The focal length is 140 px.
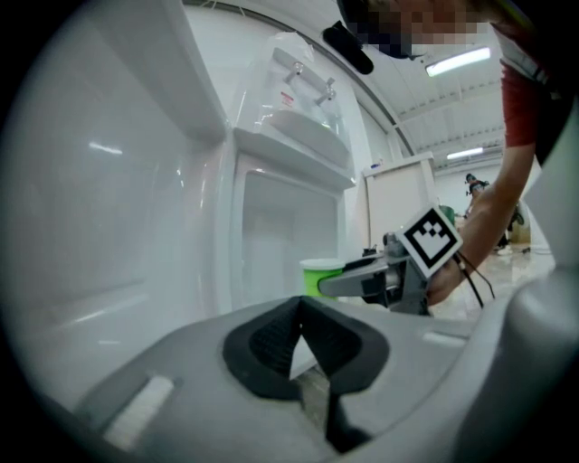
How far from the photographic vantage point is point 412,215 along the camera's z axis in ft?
2.194

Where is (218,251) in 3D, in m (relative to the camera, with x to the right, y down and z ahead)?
(-0.074, 0.021, 0.122)

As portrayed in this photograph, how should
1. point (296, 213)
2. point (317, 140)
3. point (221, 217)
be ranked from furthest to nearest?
1. point (296, 213)
2. point (317, 140)
3. point (221, 217)

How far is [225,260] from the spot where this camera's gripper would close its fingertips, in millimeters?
90

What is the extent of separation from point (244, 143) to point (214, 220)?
120 millimetres

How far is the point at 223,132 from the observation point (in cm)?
12.0

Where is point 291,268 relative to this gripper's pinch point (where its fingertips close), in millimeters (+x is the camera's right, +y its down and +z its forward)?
(-14, 64, 298)

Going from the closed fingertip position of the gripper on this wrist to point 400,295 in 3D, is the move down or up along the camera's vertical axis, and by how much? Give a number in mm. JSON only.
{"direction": "down", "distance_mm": 28}

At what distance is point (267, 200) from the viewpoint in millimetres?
333

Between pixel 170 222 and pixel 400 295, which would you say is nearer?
pixel 170 222

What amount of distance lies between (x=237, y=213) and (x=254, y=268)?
20.7cm

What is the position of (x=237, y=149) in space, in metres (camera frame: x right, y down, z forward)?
(-0.079, -0.113, 0.166)

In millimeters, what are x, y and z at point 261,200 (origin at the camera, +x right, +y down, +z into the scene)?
(-82, -74, 330)

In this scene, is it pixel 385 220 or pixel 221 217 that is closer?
pixel 221 217

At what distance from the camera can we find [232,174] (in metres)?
0.158

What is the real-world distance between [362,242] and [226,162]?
900 millimetres

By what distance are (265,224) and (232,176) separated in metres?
0.218

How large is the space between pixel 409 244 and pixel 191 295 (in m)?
0.219

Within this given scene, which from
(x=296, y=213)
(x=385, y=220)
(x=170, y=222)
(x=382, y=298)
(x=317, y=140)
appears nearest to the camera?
(x=170, y=222)

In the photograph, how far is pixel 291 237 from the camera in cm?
41.9

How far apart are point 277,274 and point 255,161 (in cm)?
29.9

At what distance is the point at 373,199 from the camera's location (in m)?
0.872

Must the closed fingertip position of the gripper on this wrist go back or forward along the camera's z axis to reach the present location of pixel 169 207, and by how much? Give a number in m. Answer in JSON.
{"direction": "back", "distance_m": 0.020}

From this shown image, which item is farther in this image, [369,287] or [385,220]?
[385,220]

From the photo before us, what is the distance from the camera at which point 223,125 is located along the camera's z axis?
113 millimetres

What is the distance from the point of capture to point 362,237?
845 millimetres

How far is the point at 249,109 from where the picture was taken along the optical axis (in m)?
0.146
